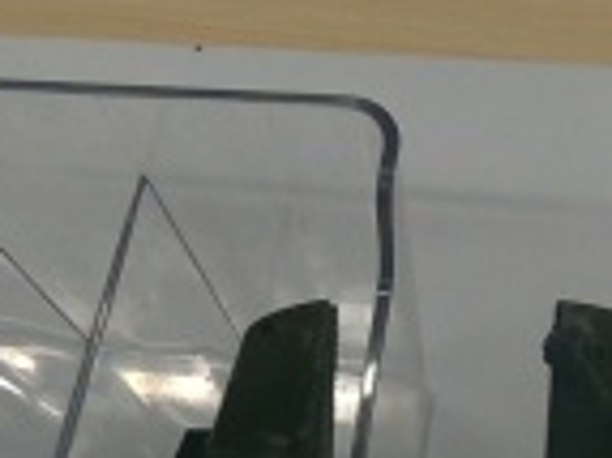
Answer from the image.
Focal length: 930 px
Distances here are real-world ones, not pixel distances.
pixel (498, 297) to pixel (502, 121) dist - 5.0 centimetres.
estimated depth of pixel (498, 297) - 21.8 centimetres.
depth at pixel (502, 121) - 24.2 centimetres.
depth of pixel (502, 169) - 23.6 centimetres.
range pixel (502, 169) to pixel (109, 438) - 11.7 centimetres.
